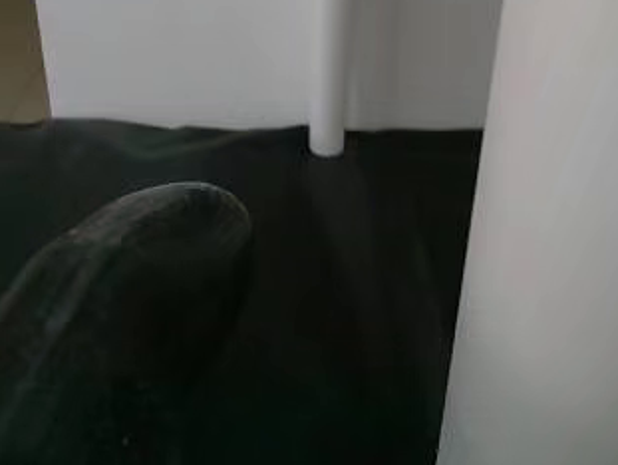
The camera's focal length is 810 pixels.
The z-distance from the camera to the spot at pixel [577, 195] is 6.1 centimetres.
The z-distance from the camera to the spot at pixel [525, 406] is 7.4 centimetres.
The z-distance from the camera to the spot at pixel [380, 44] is 60.9 centimetres.
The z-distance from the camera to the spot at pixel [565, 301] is 6.6 centimetres.
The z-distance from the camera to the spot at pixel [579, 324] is 6.6 centimetres.
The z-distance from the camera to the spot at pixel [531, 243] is 6.7 centimetres.
